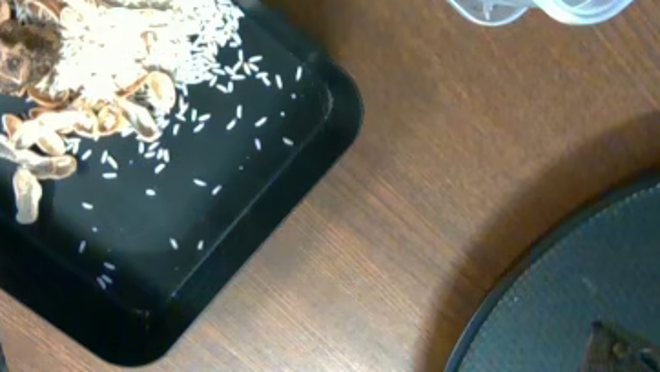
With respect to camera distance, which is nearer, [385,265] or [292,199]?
[292,199]

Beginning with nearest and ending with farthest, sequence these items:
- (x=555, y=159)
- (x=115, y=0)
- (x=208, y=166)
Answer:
(x=115, y=0) < (x=208, y=166) < (x=555, y=159)

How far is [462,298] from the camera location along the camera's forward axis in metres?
0.360

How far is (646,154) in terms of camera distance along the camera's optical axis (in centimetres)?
35.0

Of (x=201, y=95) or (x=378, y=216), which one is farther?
(x=378, y=216)

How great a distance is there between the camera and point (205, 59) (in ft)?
0.984

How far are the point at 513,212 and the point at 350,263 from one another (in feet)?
0.323

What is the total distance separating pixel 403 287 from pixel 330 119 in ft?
0.359

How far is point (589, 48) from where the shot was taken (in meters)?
0.330

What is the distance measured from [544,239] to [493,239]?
0.095 feet

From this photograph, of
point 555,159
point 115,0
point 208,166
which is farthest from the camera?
point 555,159

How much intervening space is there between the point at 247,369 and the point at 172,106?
0.161m

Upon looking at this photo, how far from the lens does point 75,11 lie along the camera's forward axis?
0.922 feet

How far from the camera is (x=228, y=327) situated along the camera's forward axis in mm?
347

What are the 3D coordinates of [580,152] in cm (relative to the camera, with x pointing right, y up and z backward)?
(14.3, 2.0, -34.5)

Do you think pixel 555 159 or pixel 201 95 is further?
pixel 555 159

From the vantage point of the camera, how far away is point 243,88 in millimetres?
308

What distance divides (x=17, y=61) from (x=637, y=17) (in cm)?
33.0

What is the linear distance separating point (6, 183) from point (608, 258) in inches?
13.52

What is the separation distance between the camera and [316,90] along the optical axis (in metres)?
0.315

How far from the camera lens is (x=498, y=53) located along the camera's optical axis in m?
0.325

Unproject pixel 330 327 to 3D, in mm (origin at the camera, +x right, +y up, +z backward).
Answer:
(0, -82, -355)

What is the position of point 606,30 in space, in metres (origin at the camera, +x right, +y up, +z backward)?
(0.152, 0.086, -0.329)
